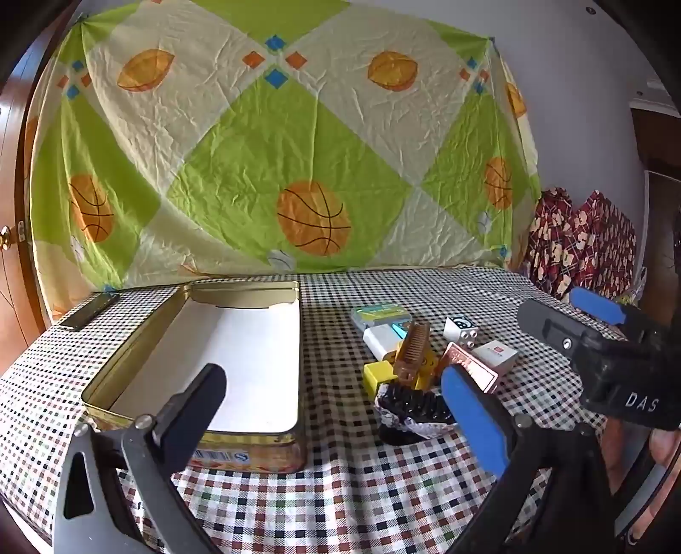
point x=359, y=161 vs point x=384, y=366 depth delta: 252 millimetres.
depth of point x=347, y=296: 478 millimetres.
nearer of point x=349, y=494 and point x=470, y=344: Point x=349, y=494.
